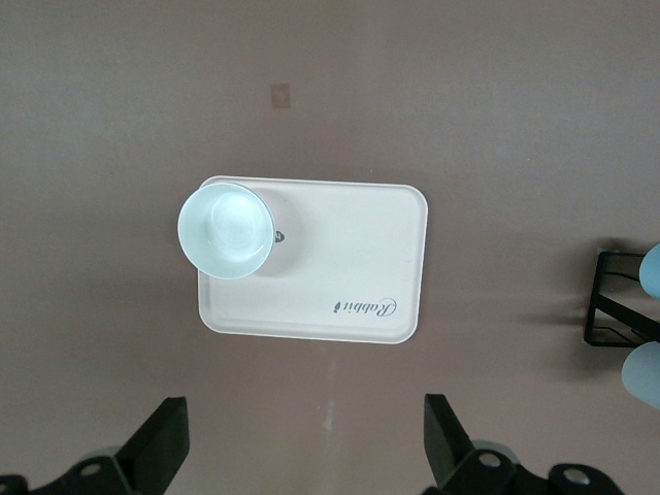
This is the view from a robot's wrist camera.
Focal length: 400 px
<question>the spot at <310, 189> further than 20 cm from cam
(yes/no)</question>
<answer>Yes.</answer>
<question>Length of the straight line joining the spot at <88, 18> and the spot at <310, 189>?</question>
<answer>Best guess: 35.3 cm.</answer>
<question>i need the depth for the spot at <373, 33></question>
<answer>The camera is 48.8 cm from the spot at <373, 33>.</answer>
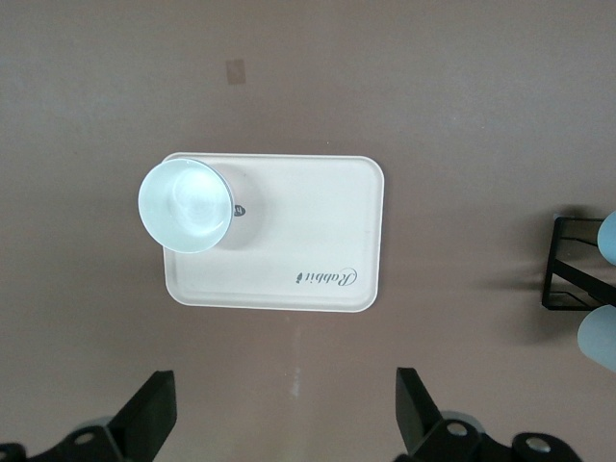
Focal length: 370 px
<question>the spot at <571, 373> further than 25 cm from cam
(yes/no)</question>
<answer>Yes.</answer>
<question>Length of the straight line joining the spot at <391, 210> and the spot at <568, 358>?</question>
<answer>Best guess: 34.8 cm.</answer>
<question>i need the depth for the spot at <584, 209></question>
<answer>The camera is 49.6 cm from the spot at <584, 209>.</answer>
